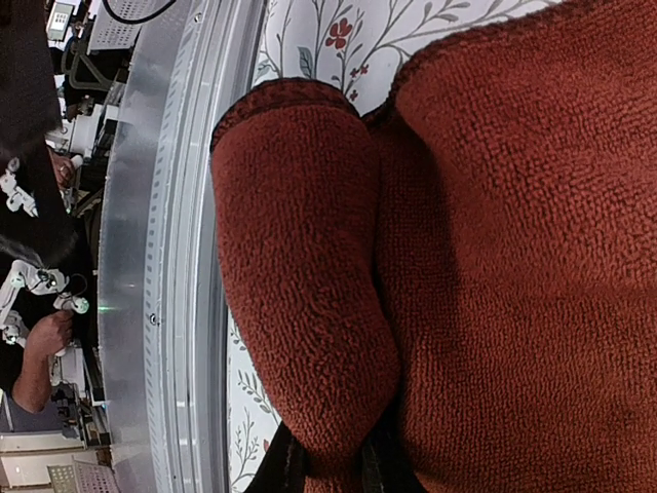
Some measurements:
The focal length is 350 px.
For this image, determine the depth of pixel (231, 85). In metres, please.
0.21 metres.

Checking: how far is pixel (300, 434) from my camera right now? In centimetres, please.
7 centimetres.

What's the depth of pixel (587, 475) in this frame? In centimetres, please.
5 centimetres.

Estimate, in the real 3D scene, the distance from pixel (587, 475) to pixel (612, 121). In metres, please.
0.08 metres.

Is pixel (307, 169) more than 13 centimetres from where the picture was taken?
No.

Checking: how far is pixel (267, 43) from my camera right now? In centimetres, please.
17 centimetres.

